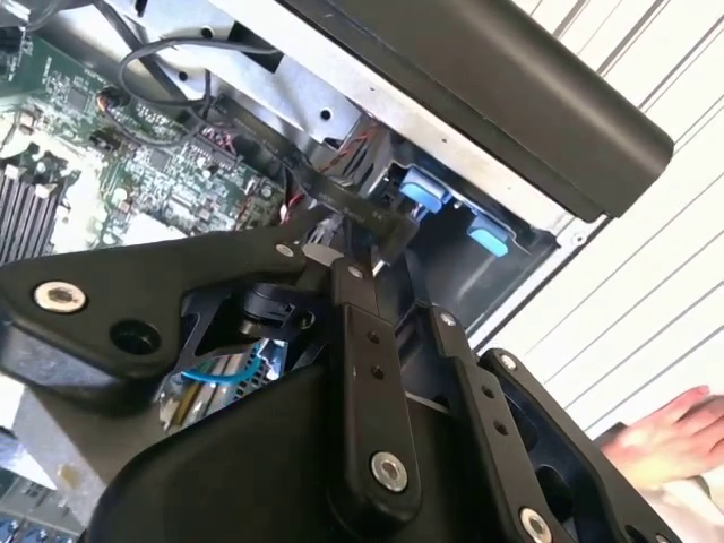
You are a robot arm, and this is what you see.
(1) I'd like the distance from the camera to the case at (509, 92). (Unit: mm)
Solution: Roughly 137 mm.
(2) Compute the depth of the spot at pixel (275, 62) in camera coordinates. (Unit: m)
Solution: Looks like 0.20 m.
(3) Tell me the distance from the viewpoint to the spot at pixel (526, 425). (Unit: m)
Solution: 0.11 m or so.
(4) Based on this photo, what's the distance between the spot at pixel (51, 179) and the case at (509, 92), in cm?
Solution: Around 32 cm.
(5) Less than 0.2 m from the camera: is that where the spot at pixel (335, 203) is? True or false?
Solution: True.
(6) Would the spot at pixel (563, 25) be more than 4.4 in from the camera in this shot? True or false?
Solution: True.
